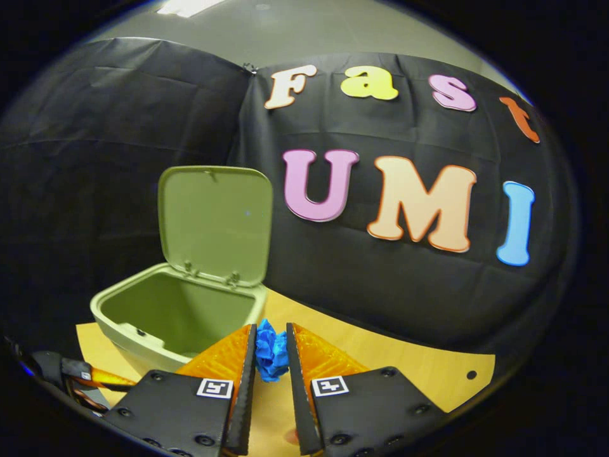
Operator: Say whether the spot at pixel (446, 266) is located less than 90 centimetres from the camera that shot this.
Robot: Yes
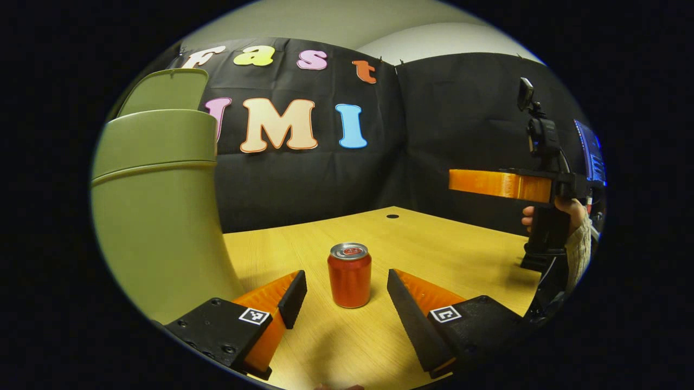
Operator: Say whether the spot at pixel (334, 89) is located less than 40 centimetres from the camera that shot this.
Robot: No
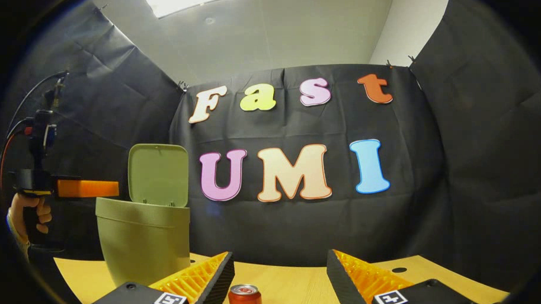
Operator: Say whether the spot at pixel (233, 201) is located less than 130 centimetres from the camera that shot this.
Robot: Yes
